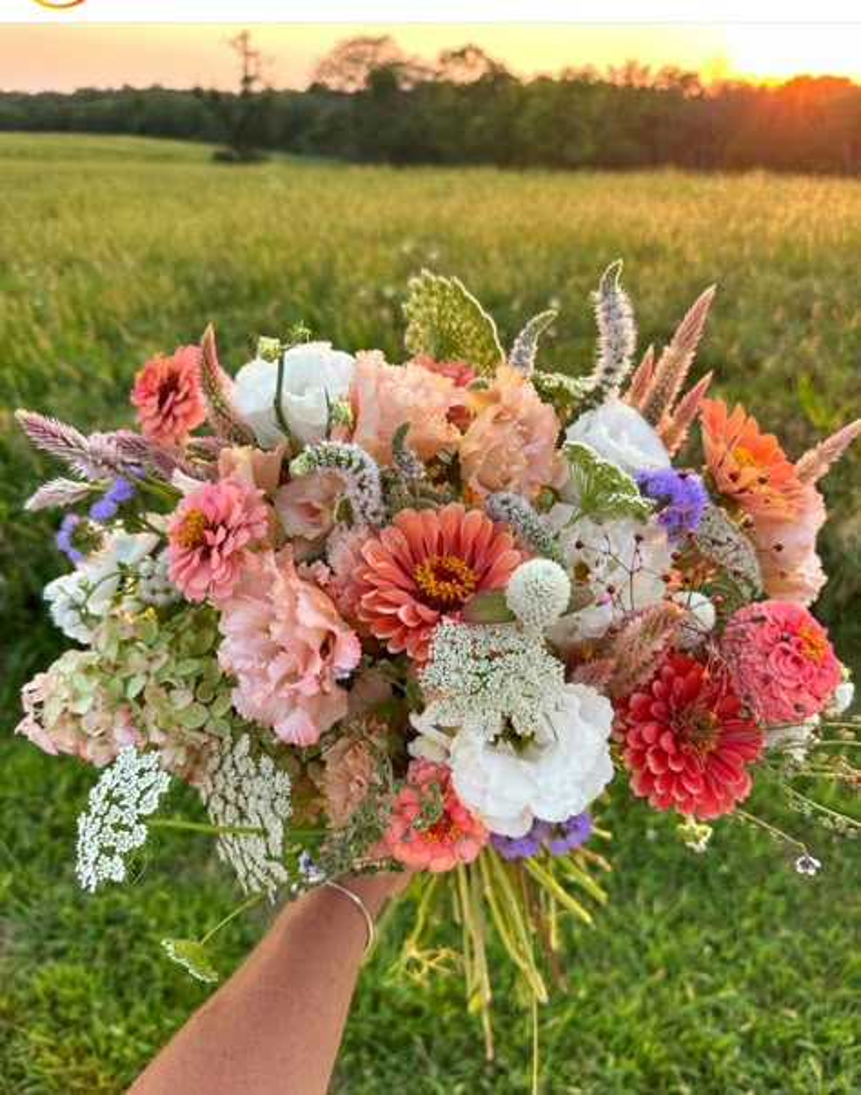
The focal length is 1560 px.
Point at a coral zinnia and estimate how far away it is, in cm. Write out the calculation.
Pixel: (427, 572)
Opposite edges: (358, 620), (504, 525)
Size in the image = √((504 − 358)² + (620 − 525)²) = 174 px
Physical size ≈ 8.0 cm
Depth = focal length × physical size / size in the image = 1560 × 8.0 / 174 = 71.7 cm
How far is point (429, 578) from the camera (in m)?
0.72
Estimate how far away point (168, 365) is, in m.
0.81
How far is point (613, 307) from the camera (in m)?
0.78
